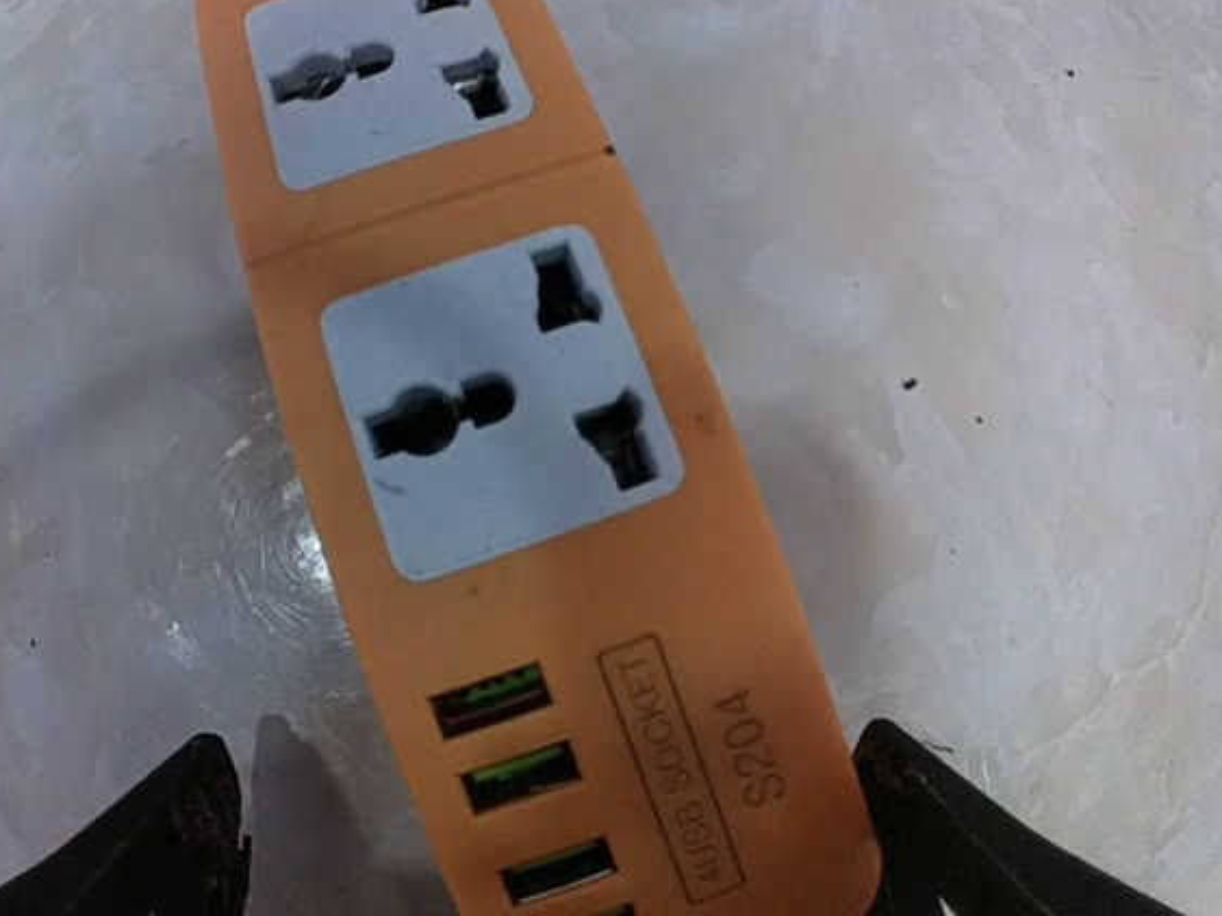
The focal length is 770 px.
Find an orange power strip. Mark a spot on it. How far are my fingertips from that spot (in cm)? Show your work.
Where the fingertips would meet: at (541, 775), depth ≈ 9.4 cm
Orange power strip: at (569, 600), depth ≈ 8.1 cm
Forward = object depth − fingertip depth = 8.1 − 9.4 = -1.3 cm
Right of the fingertips ≈ 0.3 cm
Down from the fingertips ≈ -2.9 cm
Total distance = √(forward² + right² + down²) = √((-1.3)² + 0.3² + (-2.9)²) = 3.2 cm
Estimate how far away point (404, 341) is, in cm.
8.6
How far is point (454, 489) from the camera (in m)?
0.083
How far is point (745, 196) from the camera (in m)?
0.125
